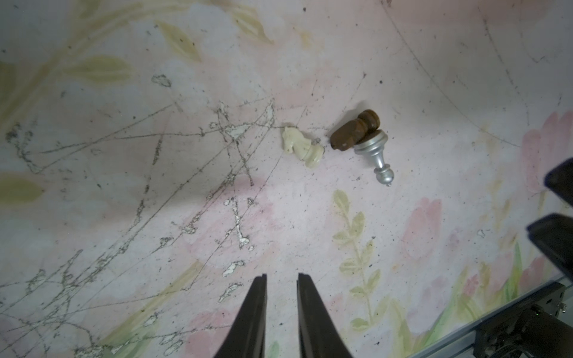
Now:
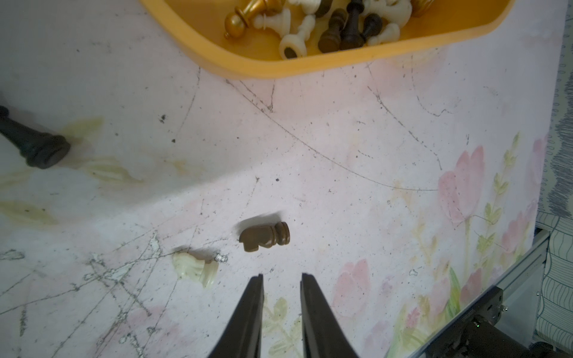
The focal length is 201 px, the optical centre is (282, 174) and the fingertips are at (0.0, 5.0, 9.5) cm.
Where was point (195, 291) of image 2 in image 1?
[292, 175]
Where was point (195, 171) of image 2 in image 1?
[316, 48]
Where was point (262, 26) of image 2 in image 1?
out of view
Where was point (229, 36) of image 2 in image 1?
out of view
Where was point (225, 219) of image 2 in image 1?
[330, 108]
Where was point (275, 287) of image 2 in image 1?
[357, 198]
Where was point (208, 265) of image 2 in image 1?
[314, 146]
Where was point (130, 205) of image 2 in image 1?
[259, 64]
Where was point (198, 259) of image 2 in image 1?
[305, 137]
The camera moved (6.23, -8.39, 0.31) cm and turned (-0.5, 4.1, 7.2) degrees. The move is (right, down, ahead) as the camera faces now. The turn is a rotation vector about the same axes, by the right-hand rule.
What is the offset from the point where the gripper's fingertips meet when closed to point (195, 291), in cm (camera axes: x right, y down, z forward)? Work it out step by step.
Match in image 1: (292, 175)
Lens distortion: small
Without the rotation = (292, 175) rotated by (0.5, -4.1, -7.2) degrees = (278, 173)
Shift in y = 173 - 291 = -118 px
Pixels from centre = 173 - 174 = -1 px
Depth = (focal length × move down - pixels from centre × move ahead) / shift = (201 × (-8.39) - (-1) × 0.31) / (-118) = (-1686.39 - (-0.31)) / (-118) = -1686.08 / (-118) = 14.3 cm
Right of the camera ≈ -6.2 cm
Down from the camera ≈ 7.8 cm
From the fingertips = (right, down, depth) - fingertips = (-6.2, 7.8, 14.3) - (0.0, 5.0, 9.5) = (-6.2, 2.8, 4.8) cm
Between the fingers? no
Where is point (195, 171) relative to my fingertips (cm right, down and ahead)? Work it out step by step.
Match in image 1: (316, 48)
Lens distortion: small
Without the rotation = (316, 48) rotated by (0.5, -4.1, -7.2) degrees = (285, 44)
Shift in y = 44 - 171 = -127 px
Pixels from centre = 44 - 174 = -130 px
Depth = (focal length × move down - pixels from centre × move ahead) / shift = (201 × (-8.39) - (-130) × 0.31) / (-127) = (-1686.39 - (-40.3)) / (-127) = -1646.09 / (-127) = 13.0 cm
Right of the camera = (x - centre x) × depth / focal length = (195 - 282) × 13.0 / 201 = -5.6 cm
Down from the camera = (y - centre y) × depth / focal length = (171 - 174) × 13.0 / 201 = -0.2 cm
From the fingertips = (right, down, depth) - fingertips = (-5.6, -0.2, 13.0) - (0.0, 5.0, 9.5) = (-5.6, -5.2, 3.5) cm
Between the fingers? no
